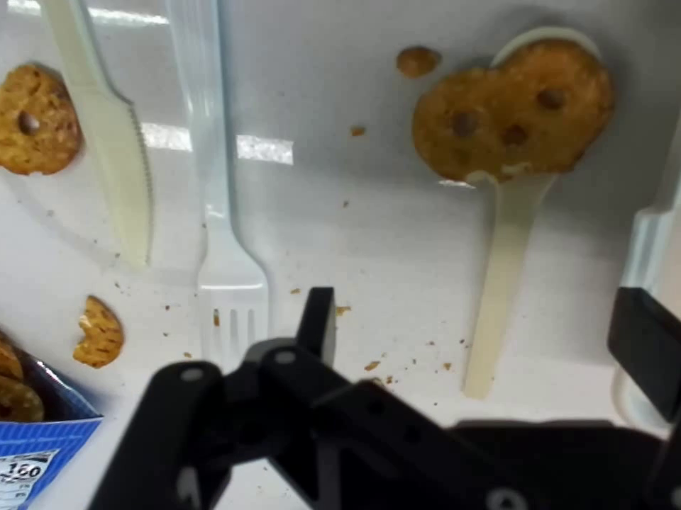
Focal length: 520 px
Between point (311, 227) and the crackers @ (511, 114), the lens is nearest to the crackers @ (511, 114).
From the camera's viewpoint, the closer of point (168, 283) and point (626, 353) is point (626, 353).
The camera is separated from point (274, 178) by 18.4 centimetres.
